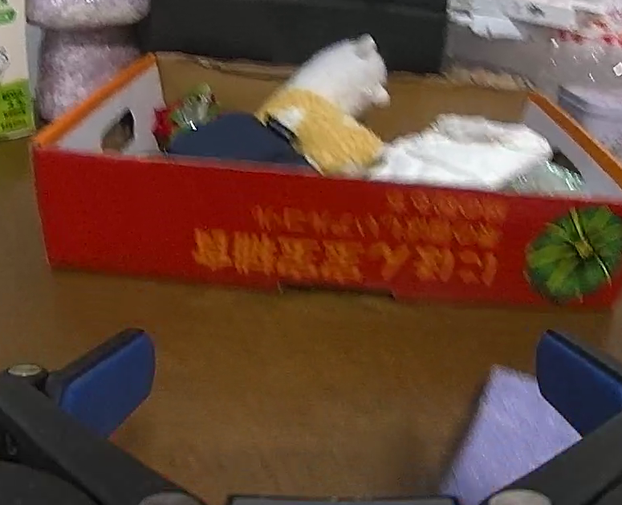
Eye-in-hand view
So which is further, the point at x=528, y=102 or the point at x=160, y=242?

The point at x=528, y=102.

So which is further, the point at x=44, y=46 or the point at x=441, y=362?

The point at x=44, y=46.

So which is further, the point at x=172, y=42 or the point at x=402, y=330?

The point at x=172, y=42.

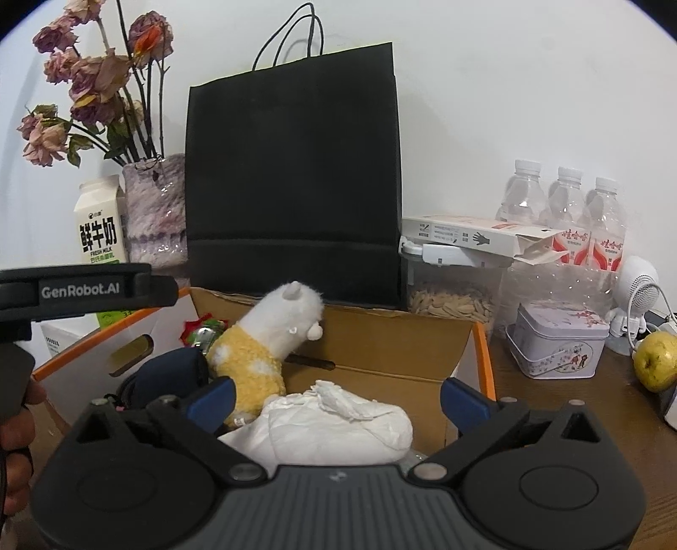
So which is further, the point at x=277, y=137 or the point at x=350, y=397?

The point at x=277, y=137.

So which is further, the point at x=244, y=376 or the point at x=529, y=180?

The point at x=529, y=180.

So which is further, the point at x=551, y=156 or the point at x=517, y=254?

The point at x=551, y=156.

